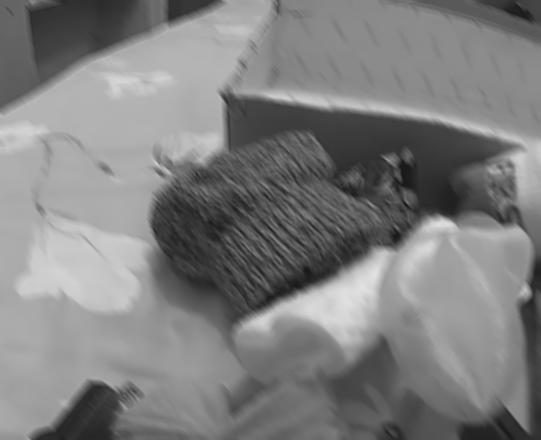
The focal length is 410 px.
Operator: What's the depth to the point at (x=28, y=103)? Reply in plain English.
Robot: 31.2 centimeters.
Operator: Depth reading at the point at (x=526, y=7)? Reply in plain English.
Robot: Somewhere near 230.2 centimeters.
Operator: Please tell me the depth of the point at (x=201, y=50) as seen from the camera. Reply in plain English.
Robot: Close to 44.7 centimeters.
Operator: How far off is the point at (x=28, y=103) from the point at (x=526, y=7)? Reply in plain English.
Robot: The distance is about 325.6 centimeters.
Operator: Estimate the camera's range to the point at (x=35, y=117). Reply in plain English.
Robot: Its depth is about 27.1 centimeters.
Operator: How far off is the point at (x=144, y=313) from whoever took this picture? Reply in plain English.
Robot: Around 14.2 centimeters.
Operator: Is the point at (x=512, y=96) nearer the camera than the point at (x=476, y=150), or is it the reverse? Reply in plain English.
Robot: It's the point at (x=476, y=150).
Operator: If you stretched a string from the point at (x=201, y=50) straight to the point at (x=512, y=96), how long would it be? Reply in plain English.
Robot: The distance is about 33.6 centimeters.
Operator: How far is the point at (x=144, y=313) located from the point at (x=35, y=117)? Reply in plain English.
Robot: Just about 21.9 centimeters.
